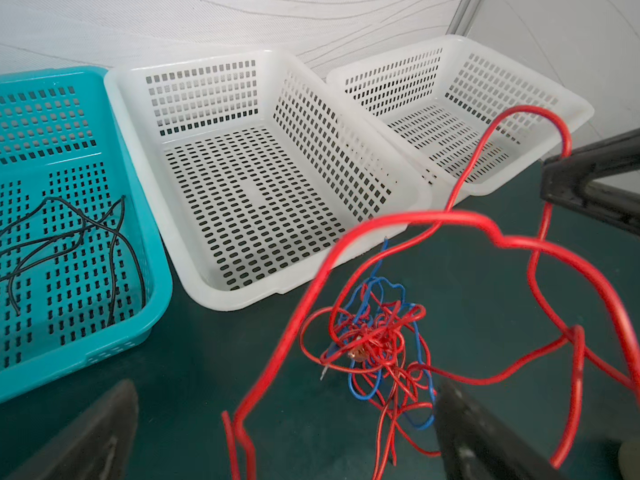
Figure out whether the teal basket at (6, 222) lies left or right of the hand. Going by the photo, left.
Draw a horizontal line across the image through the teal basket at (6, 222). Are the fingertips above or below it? The fingertips appear below the teal basket at (6, 222) in the image.
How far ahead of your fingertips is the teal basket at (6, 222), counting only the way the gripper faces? 26.7 cm forward.
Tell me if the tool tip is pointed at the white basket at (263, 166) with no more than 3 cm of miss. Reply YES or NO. NO
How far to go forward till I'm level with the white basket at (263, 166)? The white basket at (263, 166): 38.3 cm.
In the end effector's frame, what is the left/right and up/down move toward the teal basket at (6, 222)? The gripper should go 32.7 cm left and 6.9 cm down.
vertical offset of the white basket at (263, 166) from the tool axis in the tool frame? The gripper should go 3.9 cm down.
